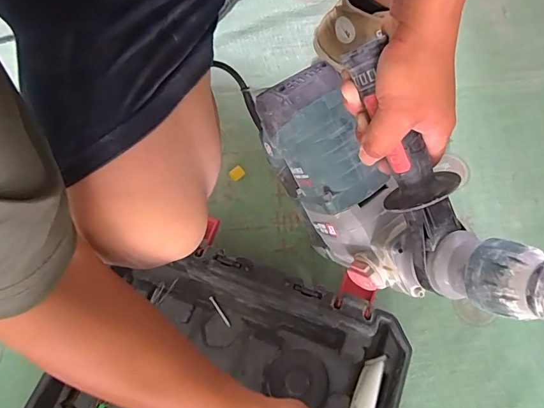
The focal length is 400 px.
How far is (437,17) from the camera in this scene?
26.2 centimetres

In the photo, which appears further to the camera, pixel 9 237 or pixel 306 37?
pixel 306 37

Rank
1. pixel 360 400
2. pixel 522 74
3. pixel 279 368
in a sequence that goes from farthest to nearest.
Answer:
pixel 522 74 → pixel 279 368 → pixel 360 400

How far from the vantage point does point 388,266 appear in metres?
0.381

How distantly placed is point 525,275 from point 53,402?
21.22 inches

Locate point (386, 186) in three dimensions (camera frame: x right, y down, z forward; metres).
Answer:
(0.120, -0.018, 0.408)

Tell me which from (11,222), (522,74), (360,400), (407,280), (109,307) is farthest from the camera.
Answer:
(522,74)

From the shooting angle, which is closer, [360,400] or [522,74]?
[360,400]

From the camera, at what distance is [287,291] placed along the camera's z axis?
1.674 ft

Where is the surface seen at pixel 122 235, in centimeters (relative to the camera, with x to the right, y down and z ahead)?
(-11.3, 2.4, 32.0)

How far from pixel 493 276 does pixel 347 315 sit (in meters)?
0.253

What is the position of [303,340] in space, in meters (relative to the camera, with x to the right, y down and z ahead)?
(0.044, 0.180, 0.528)

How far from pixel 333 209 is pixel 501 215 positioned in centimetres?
37.7

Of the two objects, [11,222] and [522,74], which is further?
[522,74]

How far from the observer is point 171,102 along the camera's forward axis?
1.136 ft

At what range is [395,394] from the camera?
47.4 centimetres

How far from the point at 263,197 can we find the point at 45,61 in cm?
35.8

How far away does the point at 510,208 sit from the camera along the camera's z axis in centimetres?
61.8

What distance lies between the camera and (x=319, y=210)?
0.423 metres

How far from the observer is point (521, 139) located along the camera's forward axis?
0.638m

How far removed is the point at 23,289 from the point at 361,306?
380 millimetres

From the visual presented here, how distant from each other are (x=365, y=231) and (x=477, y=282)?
125mm

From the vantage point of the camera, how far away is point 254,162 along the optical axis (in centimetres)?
64.8
